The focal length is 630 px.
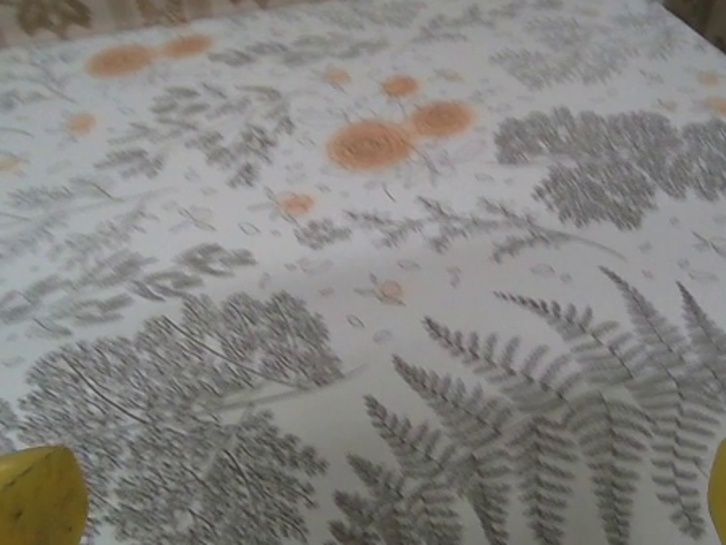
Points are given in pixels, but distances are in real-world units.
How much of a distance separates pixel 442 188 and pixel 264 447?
137mm

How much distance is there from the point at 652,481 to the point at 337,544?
0.09m

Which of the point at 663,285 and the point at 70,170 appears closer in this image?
the point at 663,285

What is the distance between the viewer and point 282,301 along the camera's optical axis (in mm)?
241

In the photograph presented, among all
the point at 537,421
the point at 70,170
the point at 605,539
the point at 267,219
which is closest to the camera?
the point at 605,539

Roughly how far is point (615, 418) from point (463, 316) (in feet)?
0.20

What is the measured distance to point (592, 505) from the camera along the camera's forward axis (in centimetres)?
18.0

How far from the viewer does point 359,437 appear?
0.660 feet

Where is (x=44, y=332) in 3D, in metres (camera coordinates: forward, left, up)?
(0.240, 0.118, -0.022)

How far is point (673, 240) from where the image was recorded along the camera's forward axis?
247 mm

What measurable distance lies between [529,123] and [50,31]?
0.34 m

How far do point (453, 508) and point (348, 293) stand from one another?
0.09 m

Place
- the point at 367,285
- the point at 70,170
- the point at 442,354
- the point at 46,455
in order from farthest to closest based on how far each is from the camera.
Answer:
the point at 70,170 → the point at 367,285 → the point at 442,354 → the point at 46,455

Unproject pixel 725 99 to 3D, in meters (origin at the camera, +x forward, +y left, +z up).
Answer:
(0.311, -0.187, 0.089)

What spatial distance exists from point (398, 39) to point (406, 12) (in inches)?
1.45

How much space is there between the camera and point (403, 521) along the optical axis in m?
0.18

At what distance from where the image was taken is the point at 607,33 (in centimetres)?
36.7

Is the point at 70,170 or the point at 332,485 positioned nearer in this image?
the point at 332,485

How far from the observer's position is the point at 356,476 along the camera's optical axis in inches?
7.58

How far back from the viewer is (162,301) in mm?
246

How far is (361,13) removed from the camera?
405 mm

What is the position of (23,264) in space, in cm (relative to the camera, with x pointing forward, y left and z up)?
(26.5, 14.0, 0.4)
